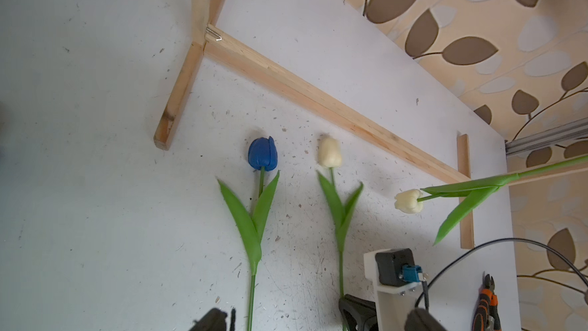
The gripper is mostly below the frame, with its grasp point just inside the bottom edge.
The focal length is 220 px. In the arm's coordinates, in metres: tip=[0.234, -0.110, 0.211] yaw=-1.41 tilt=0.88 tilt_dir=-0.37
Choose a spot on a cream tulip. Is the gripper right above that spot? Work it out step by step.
Cream tulip: pixel (329, 156)
Going straight down, the gripper lands at: (229, 278)
Error right in the image ≈ 0.135 m
Error up in the image ≈ 0.170 m
Image right, in the arm's axes = (cos(yaw), sin(yaw)) = (cos(-1.41), sin(-1.41)) = (0.160, -0.987)
Image up, in the arm's axes = (-sin(yaw), cos(yaw)) = (0.987, 0.160)
Move = error right × image right + error up × image up = 0.135 × (0.160, -0.987) + 0.170 × (0.987, 0.160) = (0.189, -0.106) m
Target = tip + move = (0.234, -0.110) + (0.189, -0.106) = (0.423, -0.216) m
Distance to move = √(0.189² + (-0.106)²) = 0.217 m
Lined up (within 0.02 m)? 0.217 ≥ 0.02, so no
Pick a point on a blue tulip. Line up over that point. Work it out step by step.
Blue tulip: pixel (263, 153)
Going straight down, the gripper lands at: (229, 278)
Error right in the image ≈ 0.022 m
Error up in the image ≈ 0.142 m
Image right, in the arm's axes = (cos(yaw), sin(yaw)) = (cos(-1.41), sin(-1.41)) = (0.160, -0.987)
Image up, in the arm's axes = (-sin(yaw), cos(yaw)) = (0.987, 0.160)
Move = error right × image right + error up × image up = 0.022 × (0.160, -0.987) + 0.142 × (0.987, 0.160) = (0.144, 0.001) m
Target = tip + move = (0.234, -0.110) + (0.144, 0.001) = (0.378, -0.109) m
Distance to move = √(0.144² + 0.001²) = 0.144 m
Lined up already (within 0.02 m)? 0.144 ≥ 0.02, so no
